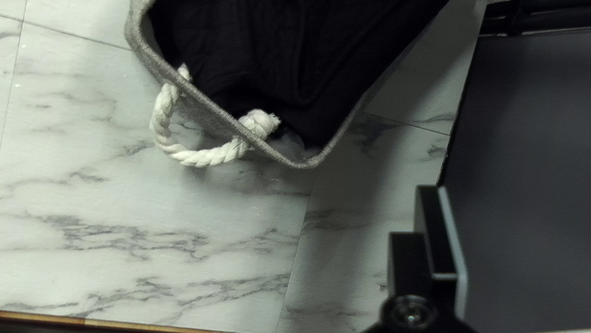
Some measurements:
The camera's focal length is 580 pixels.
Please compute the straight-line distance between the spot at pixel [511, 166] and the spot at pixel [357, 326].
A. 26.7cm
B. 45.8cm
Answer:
A
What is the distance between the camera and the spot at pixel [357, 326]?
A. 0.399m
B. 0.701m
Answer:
B
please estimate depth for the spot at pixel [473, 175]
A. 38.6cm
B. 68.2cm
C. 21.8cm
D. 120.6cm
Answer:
B
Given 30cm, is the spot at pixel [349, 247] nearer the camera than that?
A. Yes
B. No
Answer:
B
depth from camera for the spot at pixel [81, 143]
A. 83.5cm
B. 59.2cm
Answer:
B
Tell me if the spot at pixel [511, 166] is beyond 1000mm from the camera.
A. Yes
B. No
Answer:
B
